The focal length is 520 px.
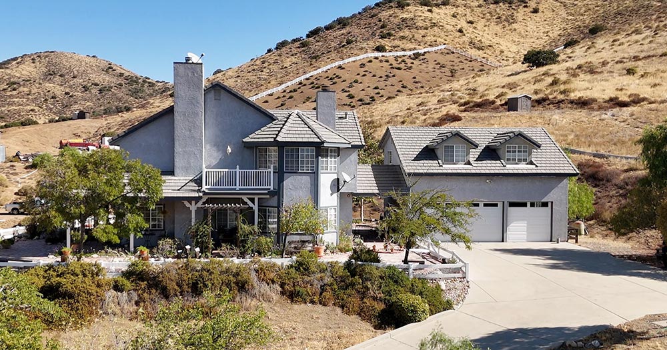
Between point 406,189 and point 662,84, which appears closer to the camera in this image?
point 406,189

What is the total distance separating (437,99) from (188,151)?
48540mm

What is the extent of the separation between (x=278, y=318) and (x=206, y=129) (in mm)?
10858

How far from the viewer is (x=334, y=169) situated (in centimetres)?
2523

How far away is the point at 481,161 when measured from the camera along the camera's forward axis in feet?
94.7

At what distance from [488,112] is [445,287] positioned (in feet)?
136

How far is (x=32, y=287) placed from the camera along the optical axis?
11.0 metres

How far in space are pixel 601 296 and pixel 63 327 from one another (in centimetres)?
1783

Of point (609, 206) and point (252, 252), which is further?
point (609, 206)

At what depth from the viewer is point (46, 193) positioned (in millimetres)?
19578

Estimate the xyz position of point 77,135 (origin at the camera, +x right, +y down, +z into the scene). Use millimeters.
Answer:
(-38695, -6054, 78625)

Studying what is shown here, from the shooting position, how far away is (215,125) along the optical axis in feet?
81.6

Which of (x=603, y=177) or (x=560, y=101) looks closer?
(x=603, y=177)

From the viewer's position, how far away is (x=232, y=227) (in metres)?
24.8

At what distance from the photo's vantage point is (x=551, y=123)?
49.9 m

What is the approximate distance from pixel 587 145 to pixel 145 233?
120 ft

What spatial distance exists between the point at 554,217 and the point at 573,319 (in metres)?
14.2

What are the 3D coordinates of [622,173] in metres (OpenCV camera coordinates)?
(20.15, -0.09, 36.22)

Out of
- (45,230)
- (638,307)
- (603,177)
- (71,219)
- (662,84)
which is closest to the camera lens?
(638,307)

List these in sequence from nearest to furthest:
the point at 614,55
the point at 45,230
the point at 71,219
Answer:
the point at 71,219 → the point at 45,230 → the point at 614,55

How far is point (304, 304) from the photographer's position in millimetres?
18766

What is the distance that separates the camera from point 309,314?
18.0 meters

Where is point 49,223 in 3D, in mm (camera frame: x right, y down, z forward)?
(-10716, 1834, 19578)
